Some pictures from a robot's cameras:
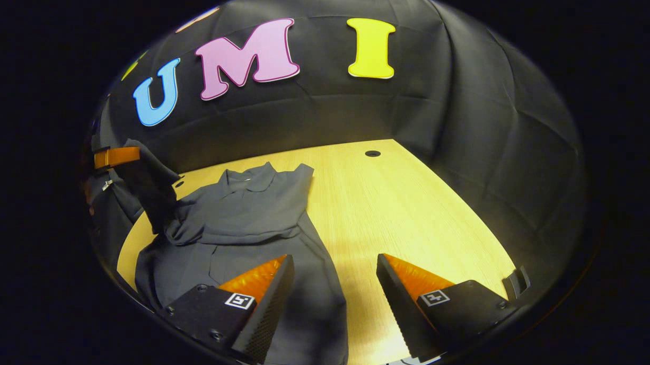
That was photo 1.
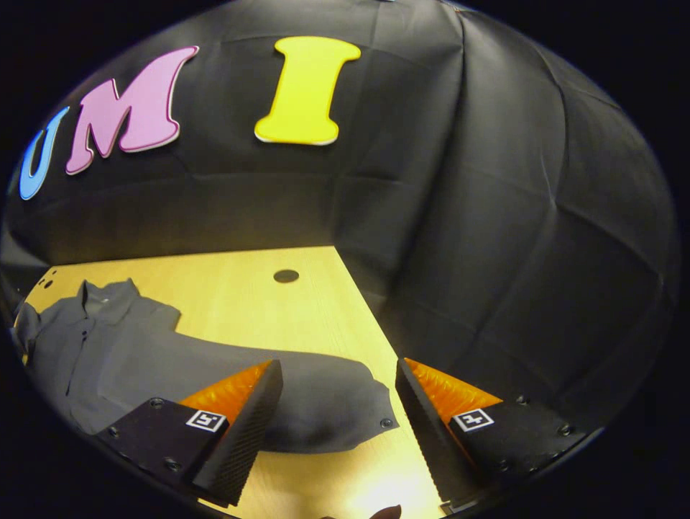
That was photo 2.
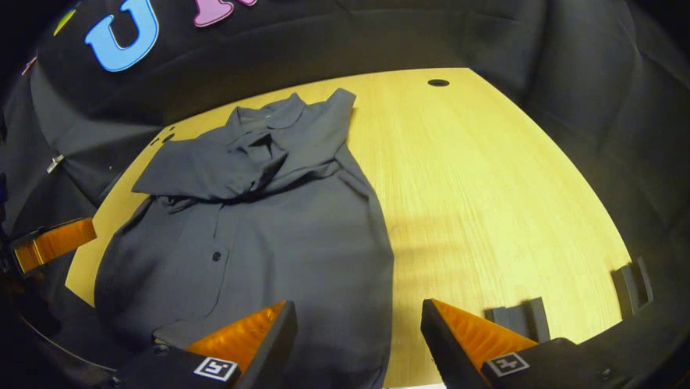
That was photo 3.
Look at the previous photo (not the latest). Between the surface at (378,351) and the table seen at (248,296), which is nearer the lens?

the surface at (378,351)

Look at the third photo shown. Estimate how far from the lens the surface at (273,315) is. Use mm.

roughly 122 millimetres

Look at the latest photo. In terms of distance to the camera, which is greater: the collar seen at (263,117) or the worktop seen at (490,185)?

the collar

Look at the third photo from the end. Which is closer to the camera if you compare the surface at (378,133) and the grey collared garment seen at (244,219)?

the grey collared garment seen at (244,219)

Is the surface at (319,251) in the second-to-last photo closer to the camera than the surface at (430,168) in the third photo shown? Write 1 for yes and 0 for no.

0

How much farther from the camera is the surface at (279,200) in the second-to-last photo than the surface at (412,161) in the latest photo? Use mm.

131 millimetres

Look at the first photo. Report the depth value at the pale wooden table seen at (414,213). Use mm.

roughly 302 millimetres

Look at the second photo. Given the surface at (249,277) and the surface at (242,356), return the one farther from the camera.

the surface at (249,277)

